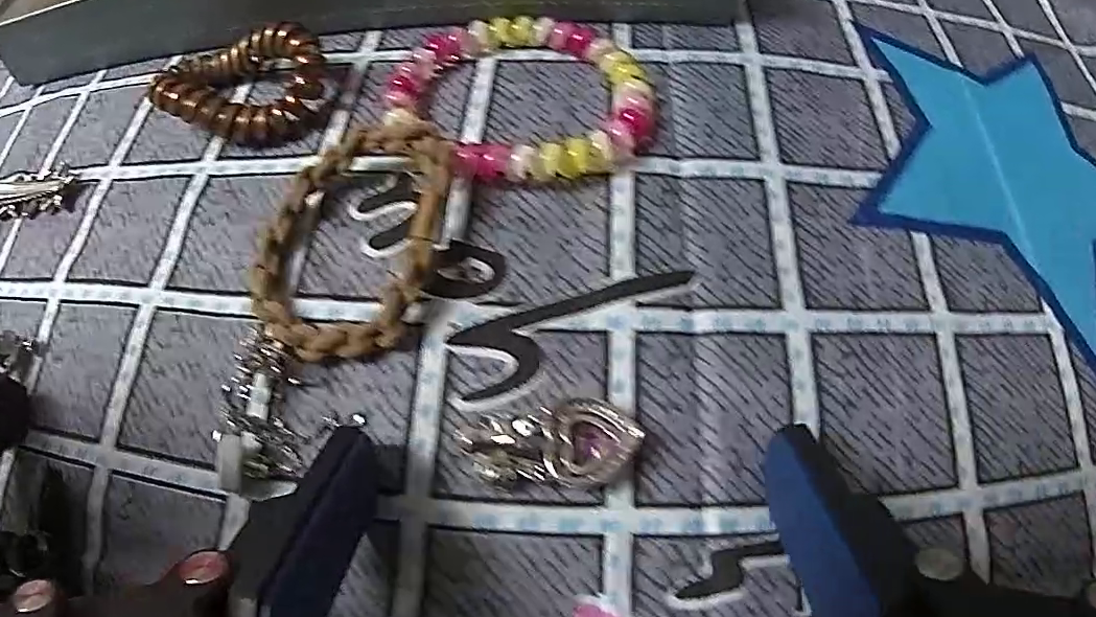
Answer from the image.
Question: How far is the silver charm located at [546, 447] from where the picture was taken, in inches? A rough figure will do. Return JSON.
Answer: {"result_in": 5}

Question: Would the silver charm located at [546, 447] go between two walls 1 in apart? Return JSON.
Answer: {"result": true}

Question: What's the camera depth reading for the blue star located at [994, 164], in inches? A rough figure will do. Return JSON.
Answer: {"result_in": 6}

